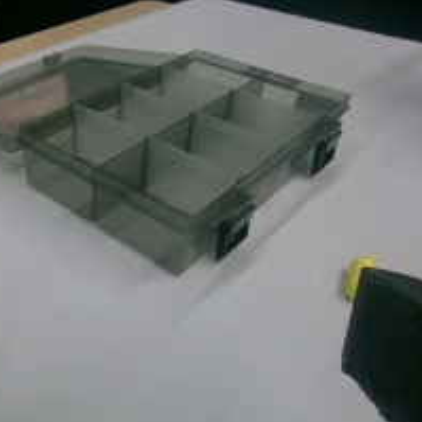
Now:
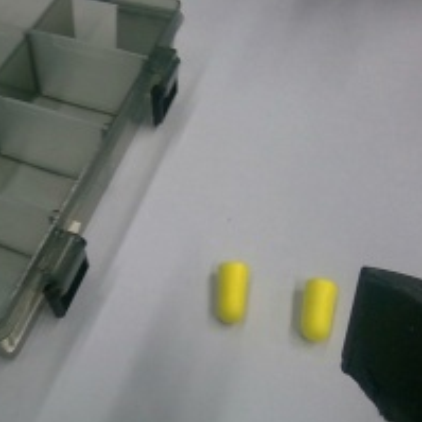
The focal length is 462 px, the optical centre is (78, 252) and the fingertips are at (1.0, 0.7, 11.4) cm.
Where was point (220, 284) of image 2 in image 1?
[349, 276]
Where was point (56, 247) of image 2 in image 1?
[236, 199]
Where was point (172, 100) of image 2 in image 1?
[329, 162]
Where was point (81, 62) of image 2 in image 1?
[267, 115]
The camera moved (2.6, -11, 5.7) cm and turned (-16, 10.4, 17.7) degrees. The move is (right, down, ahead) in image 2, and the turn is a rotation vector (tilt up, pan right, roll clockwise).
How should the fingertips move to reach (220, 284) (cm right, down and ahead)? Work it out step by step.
In image 1: (349, 276)
Lens distortion: small
Corrected for the turn = (349, 276) rotated by (16, -10.4, -17.7) degrees = (232, 81)
Parallax in y = 81 - 284 = -203 px
Pixels from centre = 81 - 252 = -171 px
Depth = (focal length * move down - pixels from centre * move ahead) / parallax = (462 * (-11) - (-171) * 5.7) / (-203) = (-5082 - (-974.7)) / (-203) = -4107.3 / (-203) = 20.2 cm
Right of the camera = (x - centre x) * depth / focal length = (220 - 78) * 20.2 / 462 = 6.2 cm
Down from the camera = (y - centre y) * depth / focal length = (284 - 252) * 20.2 / 462 = 1.4 cm
Offset = (right, down, depth) - fingertips = (6.2, 1.4, 20.2) - (1.0, 0.7, 11.4) = (5.2, 0.7, 8.8) cm
Would closing now pinch that exact spot? no
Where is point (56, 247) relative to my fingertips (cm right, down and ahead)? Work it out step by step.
In image 1: (236, 199)
Lens distortion: small
Corrected for the turn = (236, 199) rotated by (16, -10.4, -17.7) degrees = (112, 31)
Parallax in y = 31 - 247 = -216 px
Pixels from centre = 31 - 252 = -221 px
Depth = (focal length * move down - pixels from centre * move ahead) / parallax = (462 * (-11) - (-221) * 5.7) / (-216) = (-5082 - (-1259.7)) / (-216) = -3822.3 / (-216) = 17.7 cm
Right of the camera = (x - centre x) * depth / focal length = (56 - 78) * 17.7 / 462 = -0.8 cm
Down from the camera = (y - centre y) * depth / focal length = (247 - 252) * 17.7 / 462 = -0.2 cm
Offset = (right, down, depth) - fingertips = (-0.8, -0.2, 17.7) - (1.0, 0.7, 11.4) = (-1.8, -0.9, 6.3) cm
Would closing now pinch that exact spot? no
